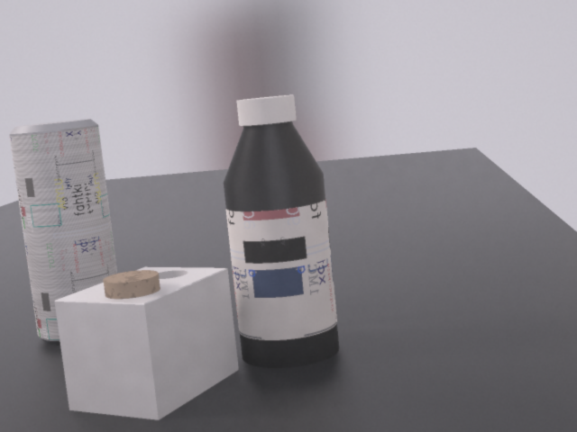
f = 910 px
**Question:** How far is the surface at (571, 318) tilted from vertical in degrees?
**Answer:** 90 degrees

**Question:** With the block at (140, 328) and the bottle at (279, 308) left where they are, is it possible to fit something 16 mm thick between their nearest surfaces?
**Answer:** no

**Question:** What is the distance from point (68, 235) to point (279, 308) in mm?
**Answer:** 151 mm

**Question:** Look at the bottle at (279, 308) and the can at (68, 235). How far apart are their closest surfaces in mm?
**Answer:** 100 mm

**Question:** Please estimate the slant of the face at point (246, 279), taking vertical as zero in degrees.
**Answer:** 0 degrees

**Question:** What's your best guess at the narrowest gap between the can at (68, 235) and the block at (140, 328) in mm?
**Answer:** 70 mm

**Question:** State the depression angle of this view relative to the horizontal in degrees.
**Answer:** 8 degrees

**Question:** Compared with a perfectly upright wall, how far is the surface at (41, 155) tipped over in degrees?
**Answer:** 0 degrees

